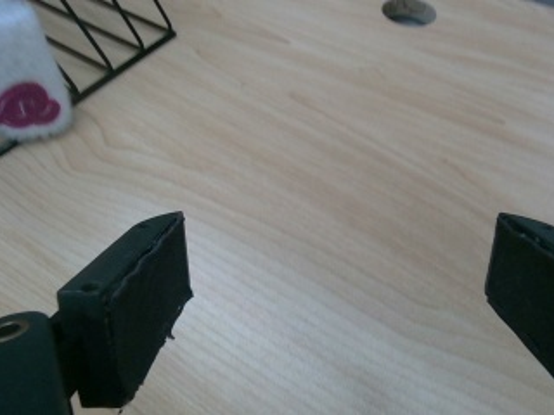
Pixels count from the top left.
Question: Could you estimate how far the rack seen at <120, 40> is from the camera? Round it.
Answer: 31cm

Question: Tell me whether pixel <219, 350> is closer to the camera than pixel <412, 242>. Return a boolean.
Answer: true

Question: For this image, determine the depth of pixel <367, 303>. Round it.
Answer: 18cm

